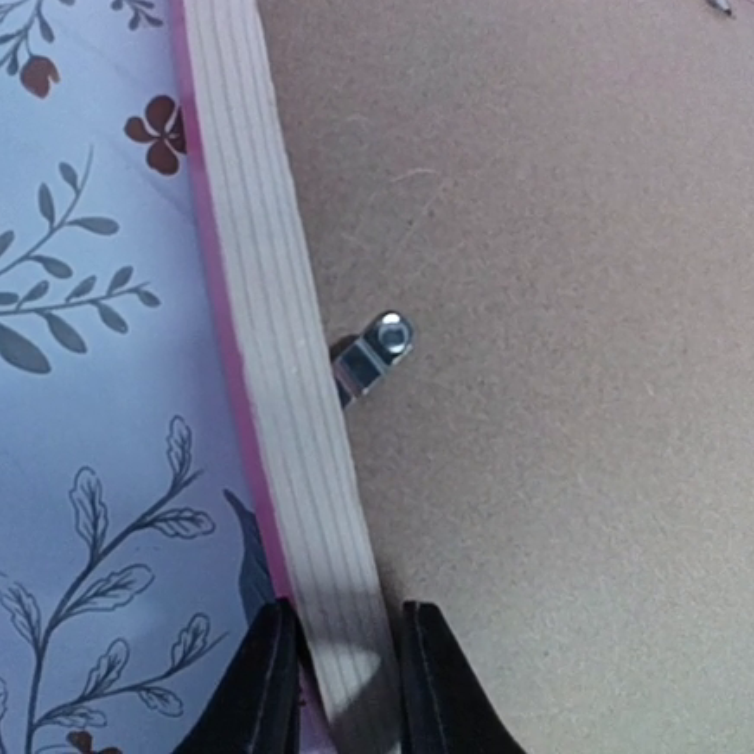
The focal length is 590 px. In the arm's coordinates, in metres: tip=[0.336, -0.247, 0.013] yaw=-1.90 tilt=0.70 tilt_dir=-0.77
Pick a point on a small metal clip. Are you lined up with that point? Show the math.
Small metal clip: at (362, 357)
Going straight down, the gripper lands at: (349, 629)
Offset right in the picture ≈ 0.003 m
Offset up in the picture ≈ 0.049 m
Picture right, in the arm's axes = (cos(yaw), sin(yaw)) = (cos(-1.90), sin(-1.90)) = (-0.323, -0.946)
Picture up, in the arm's axes = (-sin(yaw), cos(yaw)) = (0.946, -0.323)
Move = offset right × picture right + offset up × picture up = 0.003 × (-0.323, -0.946) + 0.049 × (0.946, -0.323) = (0.045, -0.019) m
New position = tip + move = (0.336, -0.247) + (0.045, -0.019) = (0.381, -0.266) m
Distance to move = √(0.045² + (-0.019)²) = 0.049 m
Lined up (within 0.02 m)? 0.049 ≥ 0.02, so no
